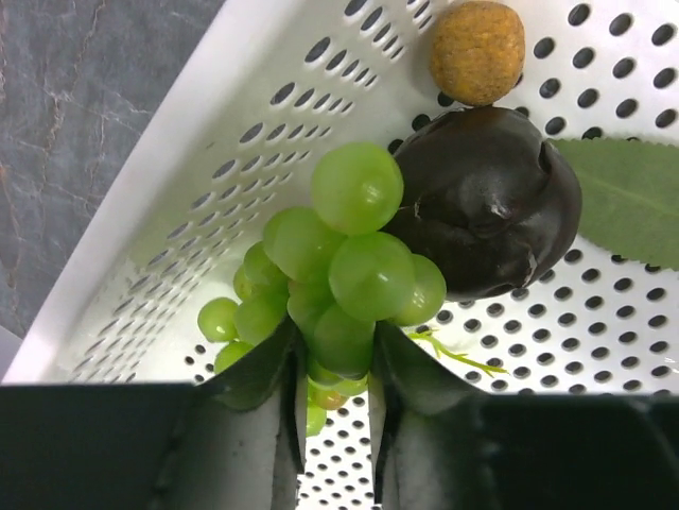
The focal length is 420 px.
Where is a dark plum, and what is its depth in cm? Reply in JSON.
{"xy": [493, 203], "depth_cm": 9.9}
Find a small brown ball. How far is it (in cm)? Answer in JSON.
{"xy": [476, 39], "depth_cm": 11.0}
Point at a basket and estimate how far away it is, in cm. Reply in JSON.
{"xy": [213, 139], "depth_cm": 8.0}
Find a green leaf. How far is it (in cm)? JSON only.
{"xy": [637, 196], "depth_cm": 13.7}
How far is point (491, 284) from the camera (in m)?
0.108
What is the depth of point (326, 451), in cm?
22.9
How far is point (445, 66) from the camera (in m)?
0.115
